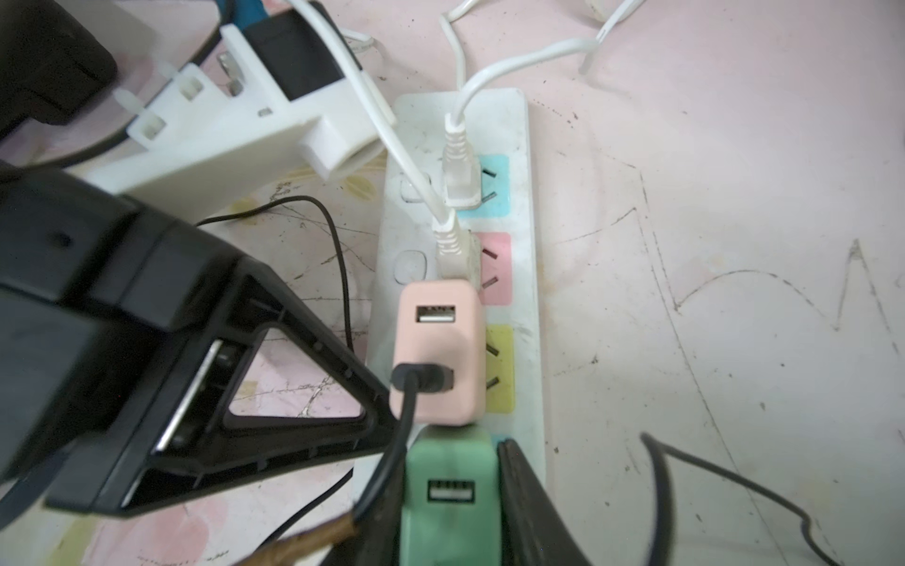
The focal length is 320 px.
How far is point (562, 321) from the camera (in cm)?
17.0
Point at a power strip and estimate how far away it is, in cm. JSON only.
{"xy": [501, 222], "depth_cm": 15.2}
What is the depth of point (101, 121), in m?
0.253
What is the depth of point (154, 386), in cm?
8.4
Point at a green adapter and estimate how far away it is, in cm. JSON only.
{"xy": [450, 503], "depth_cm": 8.1}
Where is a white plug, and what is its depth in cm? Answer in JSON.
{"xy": [460, 162], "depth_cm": 10.8}
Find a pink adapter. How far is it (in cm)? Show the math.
Location: (441, 331)
Edge pixels: (394, 352), (485, 352)
Apparent size = 485 - 394 = 91 px
Actual size ≈ 2.9 cm
Distance = focal length * actual size / apparent size = 320 * 2.9 / 91 = 10.2 cm
